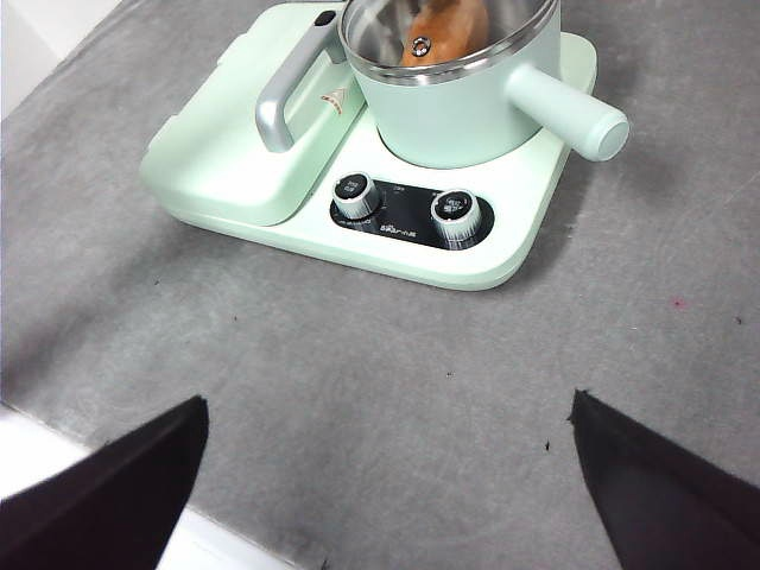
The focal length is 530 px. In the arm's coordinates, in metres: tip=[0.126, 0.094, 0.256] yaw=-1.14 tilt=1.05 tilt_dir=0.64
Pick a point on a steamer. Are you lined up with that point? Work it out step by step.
Steamer: at (457, 100)
Where the gripper would land if lowered straight down: below the image
Offset right in the image ≈ 0.008 m
Offset up in the image ≈ 0.269 m
Image right, in the arm's axes = (cos(yaw), sin(yaw)) = (cos(-1.14), sin(-1.14)) = (0.418, -0.909)
Image up, in the arm's axes = (-sin(yaw), cos(yaw)) = (0.909, 0.418)
Move = offset right * image right + offset up * image up = 0.008 * (0.418, -0.909) + 0.269 * (0.909, 0.418) = (0.248, 0.105) m
Goal = tip + move = (0.126, 0.094) + (0.248, 0.105) = (0.374, 0.199) m
Distance to move = sqrt(0.248^2 + 0.105^2) = 0.269 m
Lined up (within 0.02 m)? 0.269 >= 0.02, so no
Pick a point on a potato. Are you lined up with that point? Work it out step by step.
Potato: at (445, 21)
Where the gripper would land if lowered straight down: below the image
Offset right in the image ≈ 0.009 m
Offset up in the image ≈ 0.331 m
Image right, in the arm's axes = (cos(yaw), sin(yaw)) = (cos(-1.14), sin(-1.14)) = (0.418, -0.909)
Image up, in the arm's axes = (-sin(yaw), cos(yaw)) = (0.909, 0.418)
Move = offset right * image right + offset up * image up = 0.009 * (0.418, -0.909) + 0.331 * (0.909, 0.418) = (0.305, 0.130) m
Goal = tip + move = (0.126, 0.094) + (0.305, 0.130) = (0.431, 0.224) m
Distance to move = sqrt(0.305^2 + 0.130^2) = 0.332 m
Lined up (within 0.02 m)? 0.332 >= 0.02, so no
